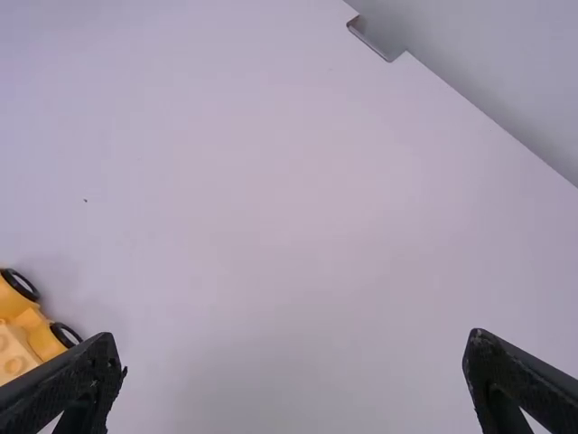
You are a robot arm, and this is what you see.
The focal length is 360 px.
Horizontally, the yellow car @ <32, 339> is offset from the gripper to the left.
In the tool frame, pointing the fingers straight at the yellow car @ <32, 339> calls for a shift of 15.0 cm to the left and 7.7 cm down.
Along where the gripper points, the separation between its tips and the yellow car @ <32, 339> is 8.1 cm.
